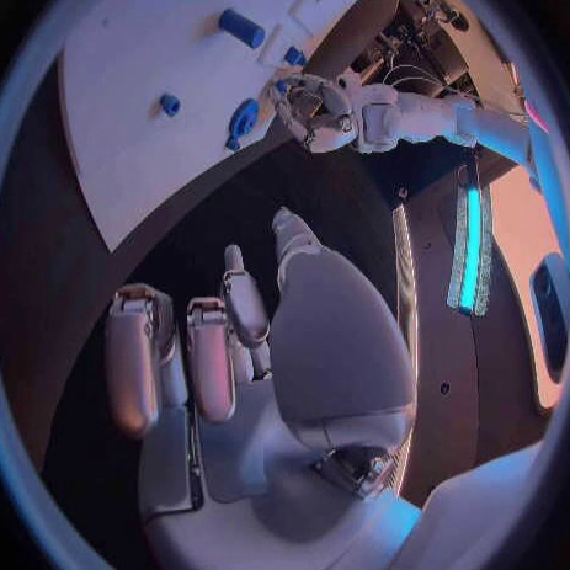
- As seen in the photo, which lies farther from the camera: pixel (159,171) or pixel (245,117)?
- Pixel (245,117)
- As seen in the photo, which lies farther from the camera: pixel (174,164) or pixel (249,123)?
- Pixel (249,123)
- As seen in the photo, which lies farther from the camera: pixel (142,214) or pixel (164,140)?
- Pixel (142,214)
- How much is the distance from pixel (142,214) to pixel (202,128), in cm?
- 12.1 cm
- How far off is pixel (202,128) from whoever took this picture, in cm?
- 16.1 cm
